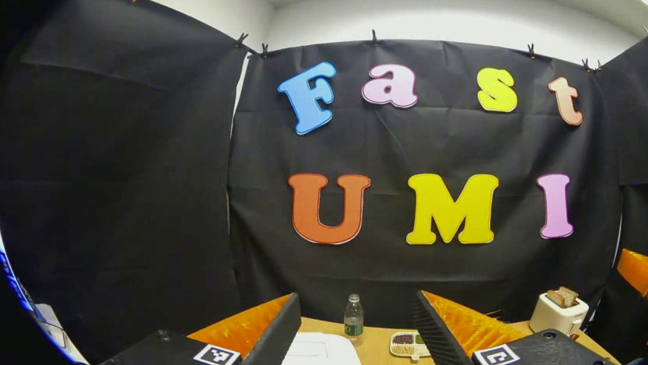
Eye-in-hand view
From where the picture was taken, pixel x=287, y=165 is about 965 mm away.
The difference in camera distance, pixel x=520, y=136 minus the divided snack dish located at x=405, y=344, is 128 mm.
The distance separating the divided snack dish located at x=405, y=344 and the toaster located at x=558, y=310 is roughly 456 mm.
